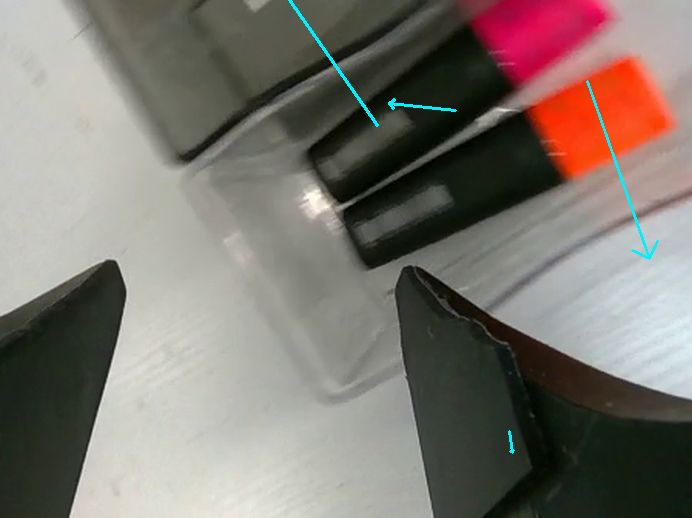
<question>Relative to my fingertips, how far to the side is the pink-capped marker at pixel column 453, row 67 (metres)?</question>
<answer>Right: 0.060 meters.</answer>
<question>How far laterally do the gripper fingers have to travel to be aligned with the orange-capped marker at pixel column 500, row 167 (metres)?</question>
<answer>Right: 0.073 meters.</answer>
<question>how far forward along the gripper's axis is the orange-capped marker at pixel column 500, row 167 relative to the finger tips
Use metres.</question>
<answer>0.047 meters.</answer>
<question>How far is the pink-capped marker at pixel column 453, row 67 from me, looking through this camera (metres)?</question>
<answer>0.191 meters.</answer>
